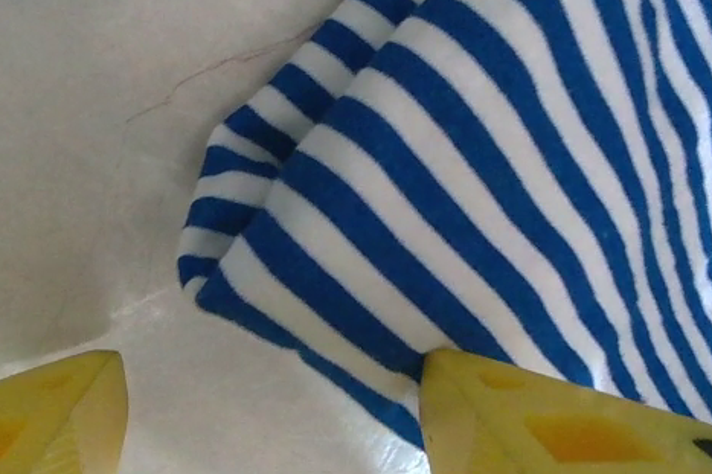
The approach-axis offset between the TCP and the striped cloth at column 502, row 162 is 0.014 m.
In this image, the striped cloth at column 502, row 162 sits on the gripper's right.
In the eye-in-hand camera, the up/down gap between the gripper's aim and the striped cloth at column 502, row 162 is 0.031 m up.
